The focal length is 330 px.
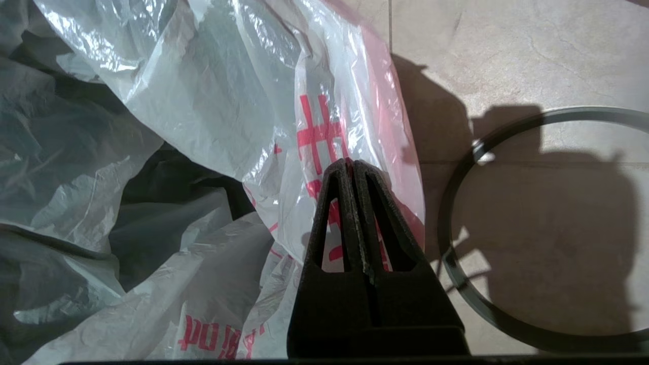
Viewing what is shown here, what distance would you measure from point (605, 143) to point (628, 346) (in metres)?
0.20

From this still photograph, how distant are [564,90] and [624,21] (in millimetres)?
68

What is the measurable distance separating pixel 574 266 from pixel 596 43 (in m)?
0.22

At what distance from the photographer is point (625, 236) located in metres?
0.31

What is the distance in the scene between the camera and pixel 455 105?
0.36 metres

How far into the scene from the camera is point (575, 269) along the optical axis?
33.8 cm

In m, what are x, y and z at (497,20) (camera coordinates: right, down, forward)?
(0.175, -0.168, 0.332)

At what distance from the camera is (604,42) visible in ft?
0.98

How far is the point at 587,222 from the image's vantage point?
327mm

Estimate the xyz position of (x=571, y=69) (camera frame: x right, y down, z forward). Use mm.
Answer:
(236, -110, 311)

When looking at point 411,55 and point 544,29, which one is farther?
point 411,55

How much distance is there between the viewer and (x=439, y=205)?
39.2 cm

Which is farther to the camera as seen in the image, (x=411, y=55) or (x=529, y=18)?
(x=411, y=55)

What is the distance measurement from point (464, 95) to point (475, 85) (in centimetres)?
1.5

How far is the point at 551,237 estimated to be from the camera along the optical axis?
343mm

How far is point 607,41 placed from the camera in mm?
296
